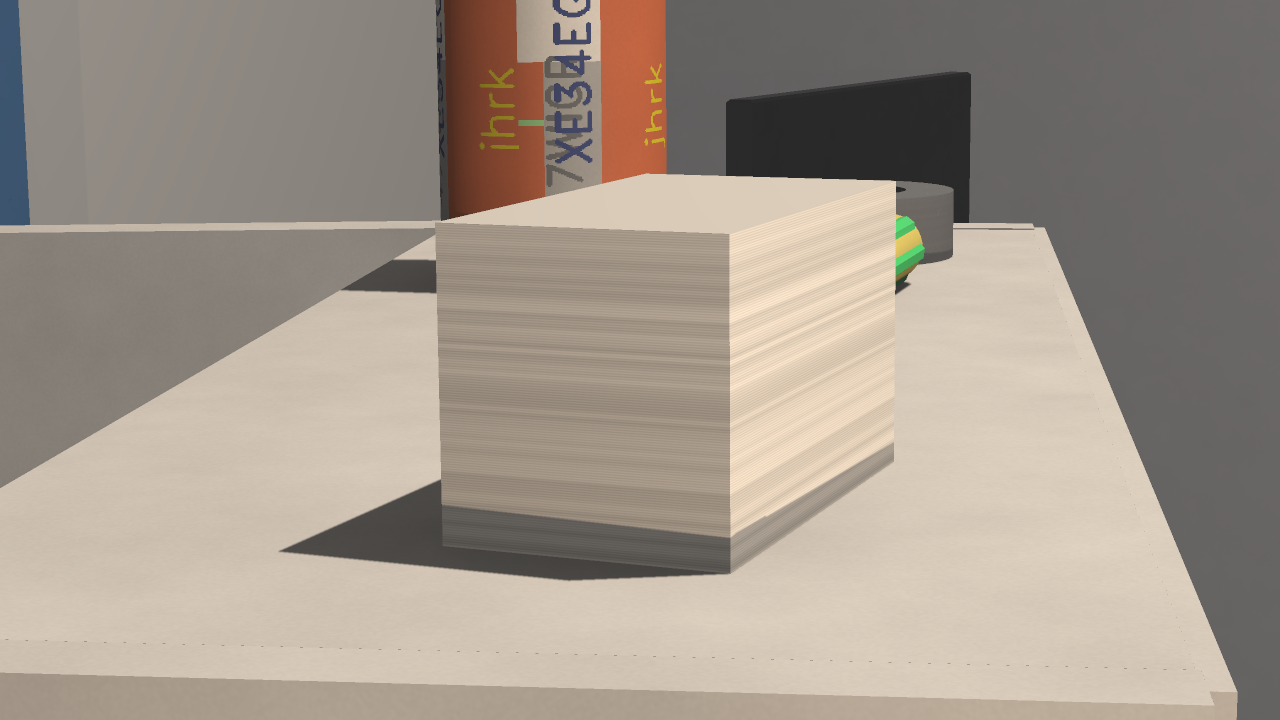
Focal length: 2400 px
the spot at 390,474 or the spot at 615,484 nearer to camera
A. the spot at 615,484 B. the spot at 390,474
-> A
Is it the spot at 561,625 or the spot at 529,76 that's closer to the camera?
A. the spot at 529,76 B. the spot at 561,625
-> B
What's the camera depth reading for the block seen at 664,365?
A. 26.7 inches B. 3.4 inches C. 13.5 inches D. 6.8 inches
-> C
